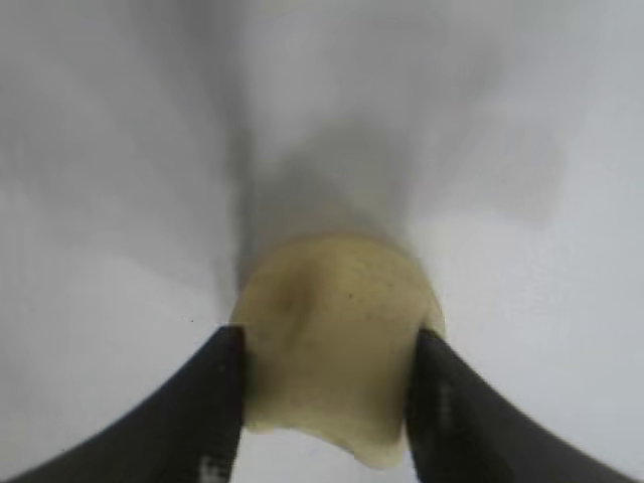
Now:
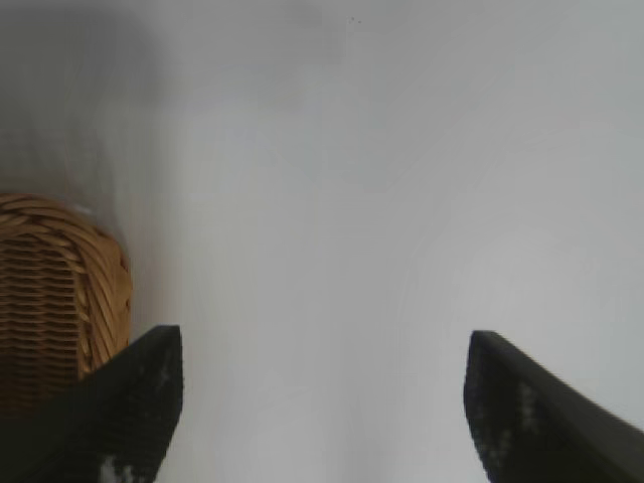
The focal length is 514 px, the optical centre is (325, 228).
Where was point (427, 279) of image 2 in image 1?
[515, 68]
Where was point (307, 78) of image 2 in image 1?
out of view
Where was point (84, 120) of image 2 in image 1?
out of view
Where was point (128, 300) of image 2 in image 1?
out of view
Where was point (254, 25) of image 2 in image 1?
out of view
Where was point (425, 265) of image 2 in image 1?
[512, 30]
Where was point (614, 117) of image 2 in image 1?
out of view
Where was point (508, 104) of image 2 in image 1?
out of view
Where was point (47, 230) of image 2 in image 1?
out of view
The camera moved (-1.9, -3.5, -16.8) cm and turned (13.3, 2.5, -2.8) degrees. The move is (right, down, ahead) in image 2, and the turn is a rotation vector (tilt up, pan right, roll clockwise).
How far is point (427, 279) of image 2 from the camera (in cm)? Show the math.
In image 1: (515, 68)
Lens distortion: small
Without the rotation = (515, 68) rotated by (-13.3, -2.5, 2.8) degrees = (487, 202)
Parallax in y = 202 - 279 = -77 px
Pixels from centre = 202 - 228 = -26 px
Depth = (focal length * move down - pixels from centre * move ahead) / parallax = (514 * (-3.5) - (-26) * (-16.8)) / (-77) = (-1799 - 436.8) / (-77) = -2235.8 / (-77) = 29.0 cm
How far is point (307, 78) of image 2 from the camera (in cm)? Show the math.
In image 1: out of view, so can't triangulate
Estimated depth ~ 28.1 cm
